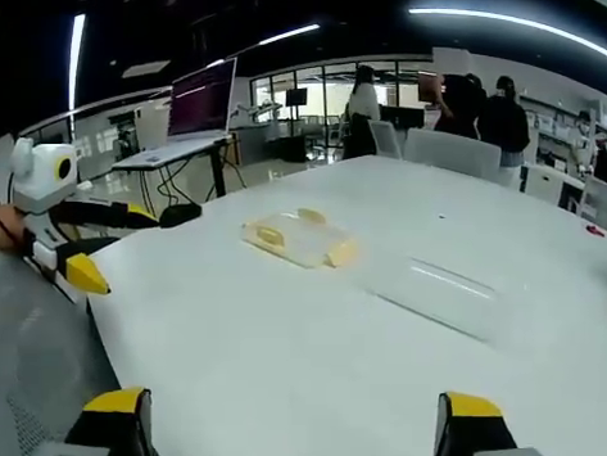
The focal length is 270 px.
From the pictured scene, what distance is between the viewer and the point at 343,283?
12.81 inches

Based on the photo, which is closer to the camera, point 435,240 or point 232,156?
point 435,240

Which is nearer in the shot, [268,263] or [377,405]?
[377,405]

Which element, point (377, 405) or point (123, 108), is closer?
point (377, 405)

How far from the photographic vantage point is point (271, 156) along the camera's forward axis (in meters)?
5.266

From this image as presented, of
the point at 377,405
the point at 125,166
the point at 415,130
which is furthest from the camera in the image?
the point at 415,130

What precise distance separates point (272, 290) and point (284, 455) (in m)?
0.198

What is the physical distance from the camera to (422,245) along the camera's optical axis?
0.405 m

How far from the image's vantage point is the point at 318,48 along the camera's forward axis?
16.385ft

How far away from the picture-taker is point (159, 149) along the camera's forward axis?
701 mm

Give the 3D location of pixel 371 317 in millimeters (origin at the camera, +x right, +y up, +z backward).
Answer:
(73, -93, -267)

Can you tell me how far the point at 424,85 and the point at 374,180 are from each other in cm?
246.4

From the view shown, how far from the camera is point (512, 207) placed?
2.013 ft

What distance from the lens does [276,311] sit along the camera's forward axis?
11.15 inches

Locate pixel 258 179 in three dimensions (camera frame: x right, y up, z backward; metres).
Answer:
(-0.665, 0.742, -3.995)

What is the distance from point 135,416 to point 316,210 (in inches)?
20.19

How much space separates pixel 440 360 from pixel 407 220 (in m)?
0.331

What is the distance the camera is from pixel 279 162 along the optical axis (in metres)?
5.065

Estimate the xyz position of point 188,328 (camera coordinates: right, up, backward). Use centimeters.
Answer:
(-12.4, -10.6, -25.8)

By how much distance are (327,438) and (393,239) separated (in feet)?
1.096

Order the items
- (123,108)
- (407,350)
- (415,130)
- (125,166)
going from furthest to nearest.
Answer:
(123,108), (415,130), (125,166), (407,350)

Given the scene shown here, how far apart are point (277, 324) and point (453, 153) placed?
42.96 inches

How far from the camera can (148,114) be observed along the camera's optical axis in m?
4.941
